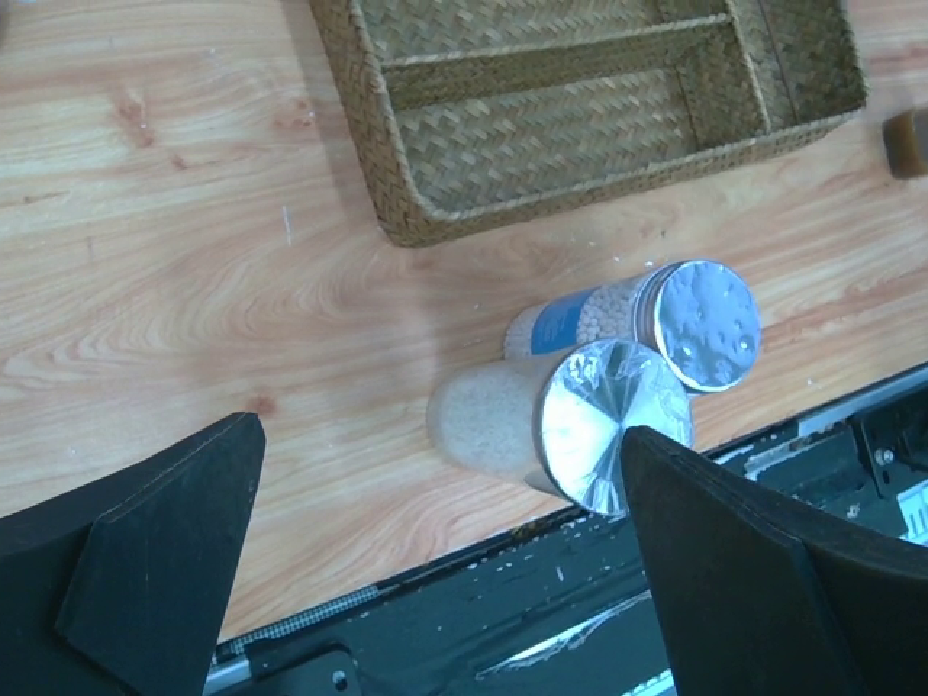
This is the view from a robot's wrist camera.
The left-right offset of the woven tray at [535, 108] with respect to the end effector is 5.7 centimetres to the right.
From the lens, the woven tray is about 41.4 centimetres away.
Relative to my fingers, the white-lidded jar at [685, 308] is on my right.
Along the tool axis, the white-lidded jar at [685, 308] sits beyond the tool tip by 10.1 centimetres.
